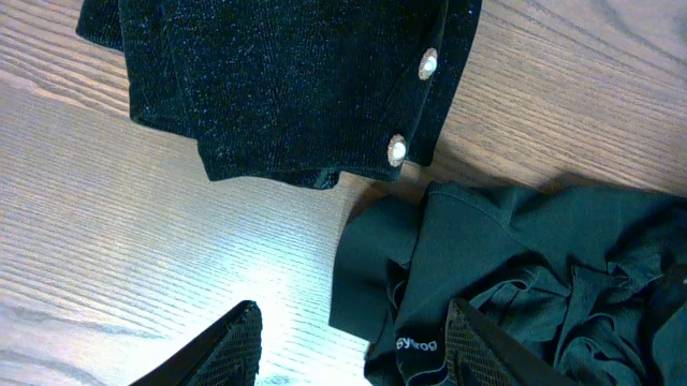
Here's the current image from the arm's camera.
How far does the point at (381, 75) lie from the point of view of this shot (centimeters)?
26
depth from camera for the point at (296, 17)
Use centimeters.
27
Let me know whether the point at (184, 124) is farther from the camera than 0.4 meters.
no
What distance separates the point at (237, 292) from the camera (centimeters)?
32
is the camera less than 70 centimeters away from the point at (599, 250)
yes
